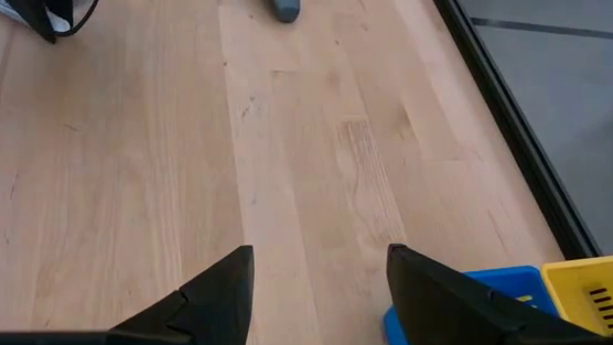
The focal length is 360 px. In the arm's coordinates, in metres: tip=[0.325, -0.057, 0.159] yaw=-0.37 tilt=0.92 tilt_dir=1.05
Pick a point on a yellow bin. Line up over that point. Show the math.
Yellow bin: pixel (590, 283)
Going straight down, the gripper lands at: (255, 344)
Offset right in the picture ≈ 0.285 m
Offset up in the picture ≈ 0.055 m
Picture right, in the arm's axes = (cos(yaw), sin(yaw)) = (cos(-0.37), sin(-0.37)) = (0.932, -0.362)
Picture up, in the arm's axes = (-sin(yaw), cos(yaw)) = (0.362, 0.932)
Move = offset right × picture right + offset up × picture up = 0.285 × (0.932, -0.362) + 0.055 × (0.362, 0.932) = (0.286, -0.052) m
New position = tip + move = (0.325, -0.057) + (0.286, -0.052) = (0.611, -0.109) m
Distance to move = √(0.286² + (-0.052)²) = 0.291 m
Lined up before the move (within 0.02 m)? 0.291 ≥ 0.02, so no
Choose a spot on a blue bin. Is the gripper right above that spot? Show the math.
Blue bin: pixel (517, 280)
Going straight down, the gripper lands at: (255, 344)
Offset right in the picture ≈ 0.179 m
Offset up in the picture ≈ 0.039 m
Picture right, in the arm's axes = (cos(yaw), sin(yaw)) = (cos(-0.37), sin(-0.37)) = (0.932, -0.362)
Picture up, in the arm's axes = (-sin(yaw), cos(yaw)) = (0.362, 0.932)
Move = offset right × picture right + offset up × picture up = 0.179 × (0.932, -0.362) + 0.039 × (0.362, 0.932) = (0.181, -0.028) m
New position = tip + move = (0.325, -0.057) + (0.181, -0.028) = (0.506, -0.085) m
Distance to move = √(0.181² + (-0.028)²) = 0.183 m
Lined up (within 0.02 m)? 0.183 ≥ 0.02, so no
